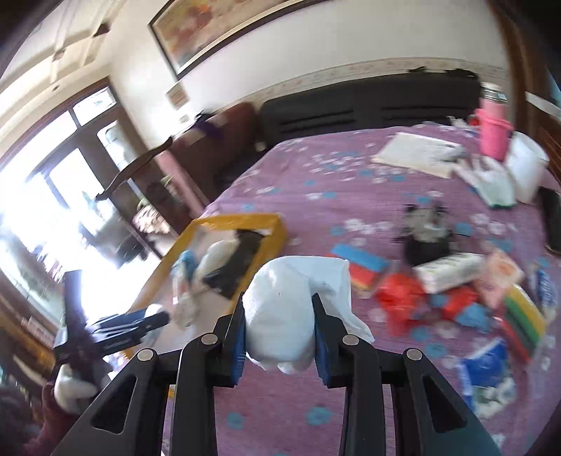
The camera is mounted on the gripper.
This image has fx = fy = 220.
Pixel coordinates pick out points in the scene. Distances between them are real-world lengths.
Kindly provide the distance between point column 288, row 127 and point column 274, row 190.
1.262m
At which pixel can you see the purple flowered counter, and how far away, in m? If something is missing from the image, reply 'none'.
column 351, row 196, 0.382m
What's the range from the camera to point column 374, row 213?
0.329m
